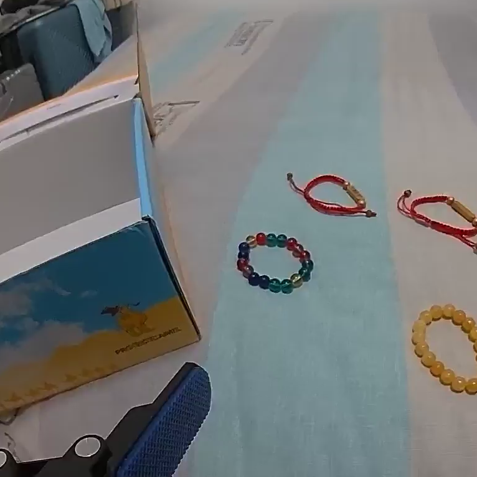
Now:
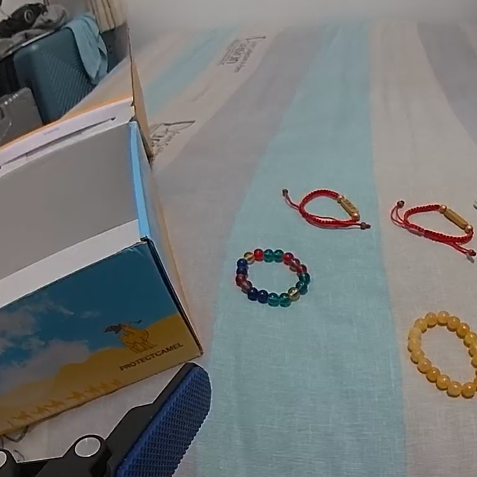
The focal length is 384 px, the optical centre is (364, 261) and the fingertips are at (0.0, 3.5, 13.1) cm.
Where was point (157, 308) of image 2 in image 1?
[156, 291]
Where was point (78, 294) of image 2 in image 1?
[76, 274]
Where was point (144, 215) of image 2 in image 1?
[146, 193]
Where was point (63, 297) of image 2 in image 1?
[60, 276]
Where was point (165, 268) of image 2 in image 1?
[166, 248]
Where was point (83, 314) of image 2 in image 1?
[80, 295]
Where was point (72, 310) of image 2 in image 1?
[69, 290]
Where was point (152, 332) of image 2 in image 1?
[150, 315]
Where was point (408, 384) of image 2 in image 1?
[413, 378]
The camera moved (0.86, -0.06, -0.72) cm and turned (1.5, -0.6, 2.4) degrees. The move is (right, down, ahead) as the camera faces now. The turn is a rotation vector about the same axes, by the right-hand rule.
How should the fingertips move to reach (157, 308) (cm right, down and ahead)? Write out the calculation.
Match in image 1: (156, 291)
Lens distortion: too large to triangulate
Depth by eye ≈ 22.6 cm
Right of the camera ≈ -13.7 cm
Down from the camera ≈ 3.1 cm
Offset = (right, down, depth) - fingertips = (-13.7, 3.1, 22.6) - (0.0, 3.5, 13.1) = (-13.7, -0.4, 9.5) cm
Between the fingers? no
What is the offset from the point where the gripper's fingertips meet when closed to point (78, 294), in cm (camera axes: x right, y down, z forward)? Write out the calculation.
Match in image 1: (76, 274)
Lens distortion: too large to triangulate
Depth by eye ≈ 18.3 cm
Right of the camera ≈ -17.2 cm
Down from the camera ≈ 2.0 cm
Offset = (right, down, depth) - fingertips = (-17.2, 2.0, 18.3) - (0.0, 3.5, 13.1) = (-17.2, -1.5, 5.2) cm
Between the fingers? no
